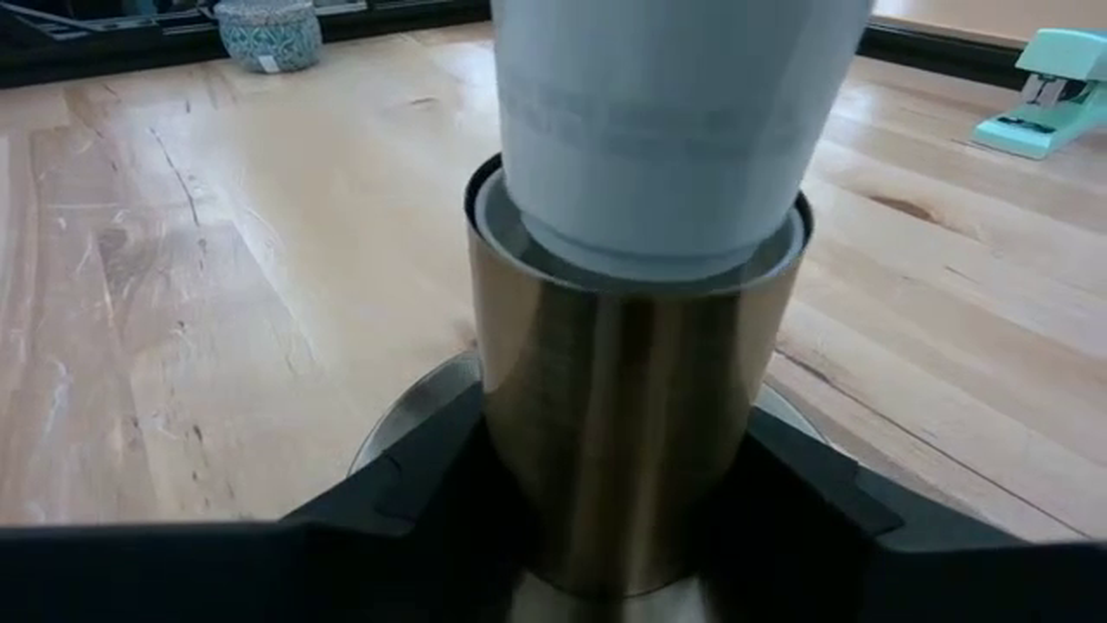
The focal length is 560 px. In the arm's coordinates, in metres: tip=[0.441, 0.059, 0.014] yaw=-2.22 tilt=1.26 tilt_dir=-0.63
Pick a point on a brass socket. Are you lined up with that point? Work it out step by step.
Brass socket: pixel (633, 398)
Spot straight below the gripper: (610, 489)
Gap right in the image ≈ 0.001 m
Gap up in the image ≈ -0.029 m, ignoring height (the point only appears above the landing spot because of the viewpoint)
Image right, in the arm's axes = (cos(yaw), sin(yaw)) = (cos(-2.22), sin(-2.22)) = (-0.605, -0.797)
Image up, in the arm's axes = (-sin(yaw), cos(yaw)) = (0.797, -0.605)
Move = gap right * image right + gap up * image up = 0.001 * (-0.605, -0.797) + (-0.029) * (0.797, -0.605) = (-0.024, 0.017) m
Goal = tip + move = (0.441, 0.059) + (-0.024, 0.017) = (0.417, 0.076) m
Length of the move = sqrt((-0.024)^2 + 0.017^2) = 0.029 m
Lined up (within 0.02 m)? 0.029 >= 0.02, so no
